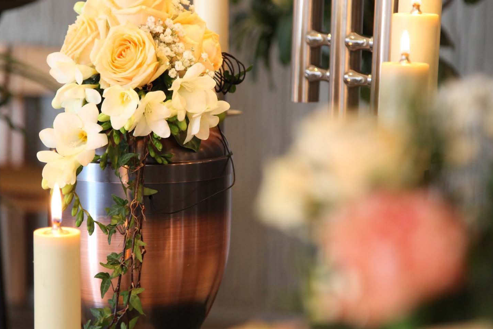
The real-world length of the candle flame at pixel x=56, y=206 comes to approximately 4.4 centimeters.
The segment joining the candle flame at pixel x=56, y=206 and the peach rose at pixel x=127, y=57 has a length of 19.2 centimeters.
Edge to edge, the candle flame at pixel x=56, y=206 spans 1.2 centimeters.
